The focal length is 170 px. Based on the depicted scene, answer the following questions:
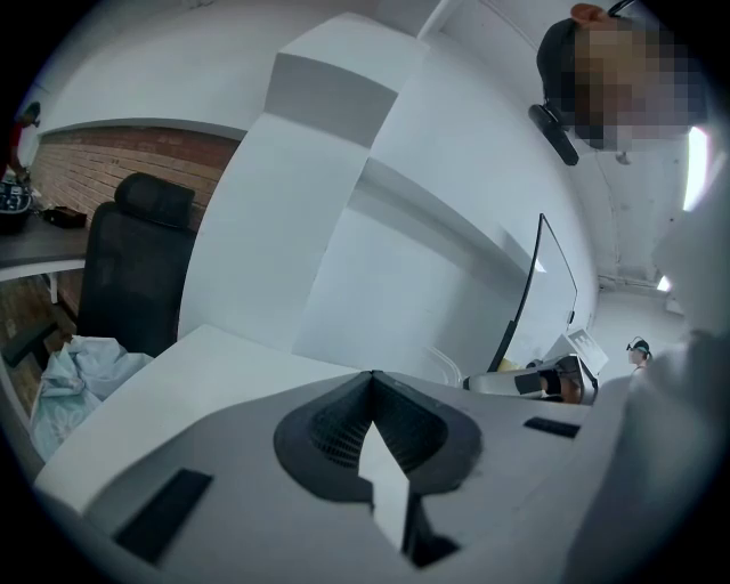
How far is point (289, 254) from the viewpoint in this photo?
1.548ft

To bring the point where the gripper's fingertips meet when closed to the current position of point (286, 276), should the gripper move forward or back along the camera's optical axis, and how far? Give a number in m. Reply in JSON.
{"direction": "forward", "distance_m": 0.369}

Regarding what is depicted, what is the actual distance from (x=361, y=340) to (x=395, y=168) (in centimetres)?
72.1

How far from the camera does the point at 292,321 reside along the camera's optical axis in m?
0.501

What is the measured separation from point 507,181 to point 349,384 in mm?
1195

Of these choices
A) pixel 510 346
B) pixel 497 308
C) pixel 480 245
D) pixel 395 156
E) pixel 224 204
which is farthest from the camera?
pixel 497 308

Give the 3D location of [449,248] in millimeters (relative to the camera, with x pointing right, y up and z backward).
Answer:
(429, 211, -827)

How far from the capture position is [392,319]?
2.623 ft

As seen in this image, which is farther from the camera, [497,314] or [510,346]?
[497,314]

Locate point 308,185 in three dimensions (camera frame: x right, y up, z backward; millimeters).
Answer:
(-174, 310, -455)

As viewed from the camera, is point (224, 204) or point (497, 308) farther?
point (497, 308)

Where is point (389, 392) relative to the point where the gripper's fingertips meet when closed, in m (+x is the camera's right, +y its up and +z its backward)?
(0.005, -0.005, 0.023)

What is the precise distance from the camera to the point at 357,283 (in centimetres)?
72.8

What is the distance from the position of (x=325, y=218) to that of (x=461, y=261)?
739 millimetres

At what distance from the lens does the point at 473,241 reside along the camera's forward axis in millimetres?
813

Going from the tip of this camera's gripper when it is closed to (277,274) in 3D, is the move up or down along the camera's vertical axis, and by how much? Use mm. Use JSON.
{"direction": "up", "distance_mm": 96}

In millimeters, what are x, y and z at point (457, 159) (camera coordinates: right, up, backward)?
(402, 574, -602)

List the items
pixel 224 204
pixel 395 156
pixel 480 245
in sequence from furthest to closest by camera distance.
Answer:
pixel 480 245 > pixel 395 156 > pixel 224 204

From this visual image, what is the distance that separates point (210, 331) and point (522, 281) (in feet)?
5.506

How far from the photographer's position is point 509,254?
0.763 meters

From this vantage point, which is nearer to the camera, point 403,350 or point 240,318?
point 240,318

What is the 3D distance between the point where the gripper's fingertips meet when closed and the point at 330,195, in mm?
510

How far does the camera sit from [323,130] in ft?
1.417

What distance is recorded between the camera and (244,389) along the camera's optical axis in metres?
0.292

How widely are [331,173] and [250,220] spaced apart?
0.280 metres

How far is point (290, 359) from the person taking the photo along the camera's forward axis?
47.5cm

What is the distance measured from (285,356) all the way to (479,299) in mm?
1053
